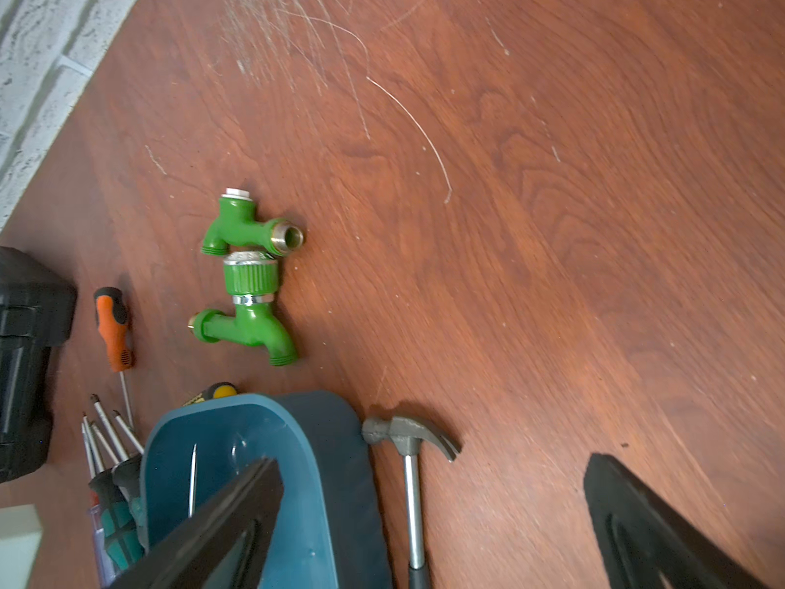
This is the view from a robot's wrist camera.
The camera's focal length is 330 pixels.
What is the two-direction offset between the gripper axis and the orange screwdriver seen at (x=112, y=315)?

0.339 meters left, 0.084 meters down

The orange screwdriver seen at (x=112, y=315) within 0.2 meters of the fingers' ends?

No

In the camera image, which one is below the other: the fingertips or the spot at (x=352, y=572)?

The spot at (x=352, y=572)

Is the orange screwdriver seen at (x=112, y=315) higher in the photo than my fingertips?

Yes

